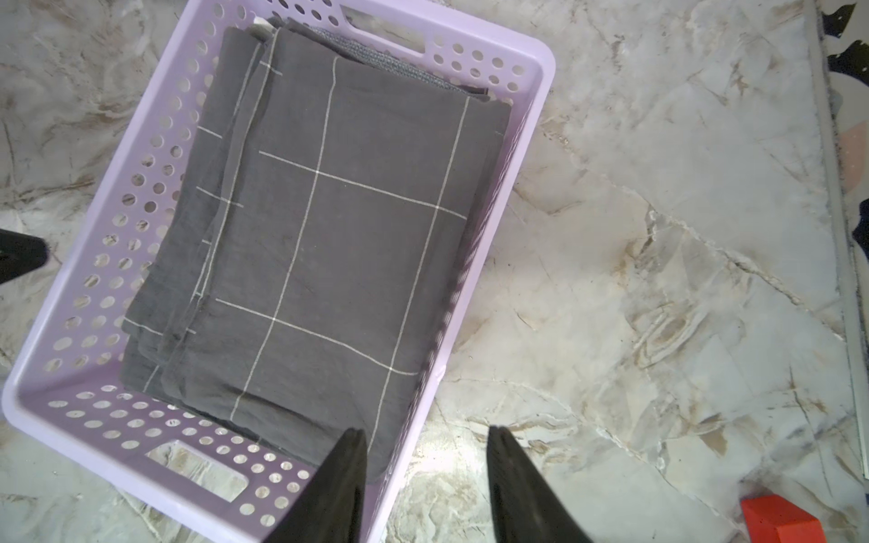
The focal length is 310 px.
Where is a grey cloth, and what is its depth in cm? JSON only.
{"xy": [291, 315], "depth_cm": 20.5}
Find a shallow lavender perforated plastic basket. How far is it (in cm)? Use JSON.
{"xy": [68, 402], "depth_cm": 19.5}
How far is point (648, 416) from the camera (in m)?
0.25
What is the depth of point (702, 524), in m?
0.24
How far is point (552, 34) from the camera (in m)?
0.28
